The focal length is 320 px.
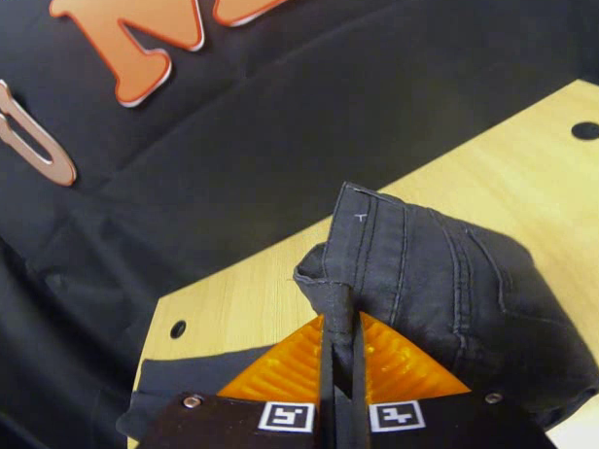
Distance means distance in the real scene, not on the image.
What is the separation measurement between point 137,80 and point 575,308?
618mm

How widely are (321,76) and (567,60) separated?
47.4cm

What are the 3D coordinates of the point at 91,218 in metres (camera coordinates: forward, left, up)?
(0.586, 0.465, -0.001)

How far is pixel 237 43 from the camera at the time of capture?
328mm

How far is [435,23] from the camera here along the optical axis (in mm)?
308

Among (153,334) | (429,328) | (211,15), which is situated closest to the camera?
(429,328)

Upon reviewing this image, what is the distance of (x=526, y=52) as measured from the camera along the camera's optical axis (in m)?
0.332

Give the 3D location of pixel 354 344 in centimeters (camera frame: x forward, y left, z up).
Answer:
(11.6, -2.0, -5.5)

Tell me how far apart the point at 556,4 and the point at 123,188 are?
0.875m

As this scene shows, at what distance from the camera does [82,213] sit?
58.0 centimetres

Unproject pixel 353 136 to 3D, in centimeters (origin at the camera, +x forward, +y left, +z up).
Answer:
(44.2, -7.9, 14.8)

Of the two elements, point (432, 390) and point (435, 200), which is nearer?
point (432, 390)

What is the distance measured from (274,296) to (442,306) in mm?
383

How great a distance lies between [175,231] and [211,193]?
0.148 meters

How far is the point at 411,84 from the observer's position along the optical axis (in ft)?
1.246

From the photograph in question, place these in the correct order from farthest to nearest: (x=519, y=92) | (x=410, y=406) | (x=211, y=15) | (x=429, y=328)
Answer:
1. (x=519, y=92)
2. (x=211, y=15)
3. (x=429, y=328)
4. (x=410, y=406)

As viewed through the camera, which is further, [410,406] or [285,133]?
[285,133]

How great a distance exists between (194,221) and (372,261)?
0.468 m

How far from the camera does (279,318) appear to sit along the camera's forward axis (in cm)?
46.0

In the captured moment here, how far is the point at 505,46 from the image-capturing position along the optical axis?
328mm

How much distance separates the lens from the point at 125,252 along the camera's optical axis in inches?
26.06

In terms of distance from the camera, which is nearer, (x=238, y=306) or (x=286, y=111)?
(x=286, y=111)

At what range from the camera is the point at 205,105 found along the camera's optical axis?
15.64 inches
